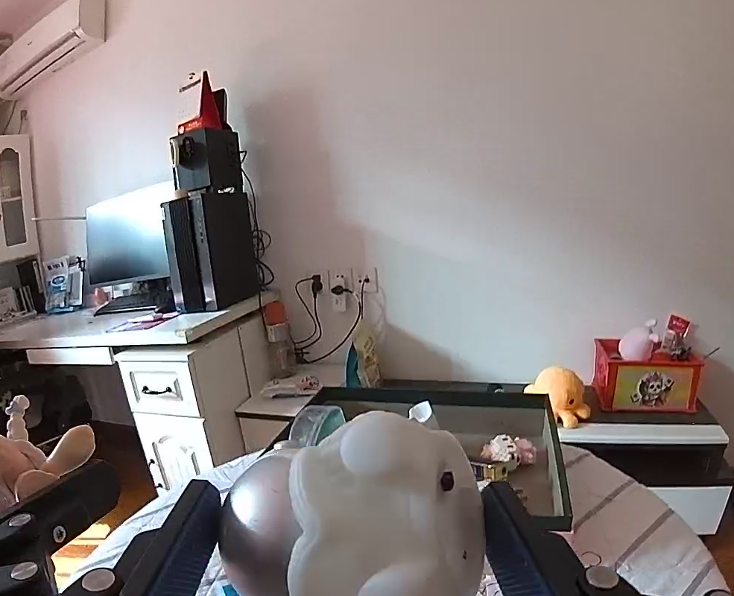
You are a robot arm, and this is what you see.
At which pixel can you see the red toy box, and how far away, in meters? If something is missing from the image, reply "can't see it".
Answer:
x=650, y=376, 1.11 meters
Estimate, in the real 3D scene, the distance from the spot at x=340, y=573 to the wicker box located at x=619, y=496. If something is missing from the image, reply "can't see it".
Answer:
can't see it
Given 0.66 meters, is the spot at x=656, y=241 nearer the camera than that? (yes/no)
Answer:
no
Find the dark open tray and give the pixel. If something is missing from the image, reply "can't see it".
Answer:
x=555, y=459
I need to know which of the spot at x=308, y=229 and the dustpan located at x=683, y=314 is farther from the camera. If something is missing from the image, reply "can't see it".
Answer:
can't see it
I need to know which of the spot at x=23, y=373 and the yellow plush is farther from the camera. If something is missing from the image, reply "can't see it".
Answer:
the spot at x=23, y=373
